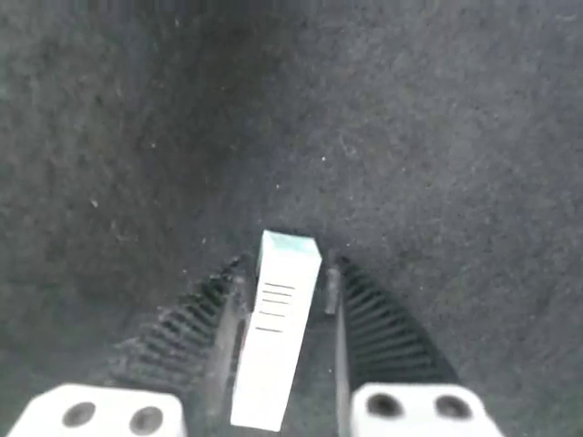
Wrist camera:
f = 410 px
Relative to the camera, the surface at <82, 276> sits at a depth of 147 millimeters.
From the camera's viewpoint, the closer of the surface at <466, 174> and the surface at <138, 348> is the surface at <138, 348>.
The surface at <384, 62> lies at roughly 126 millimeters from the camera.
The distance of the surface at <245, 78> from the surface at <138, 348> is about 83 millimeters.
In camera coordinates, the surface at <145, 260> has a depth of 145 millimeters.
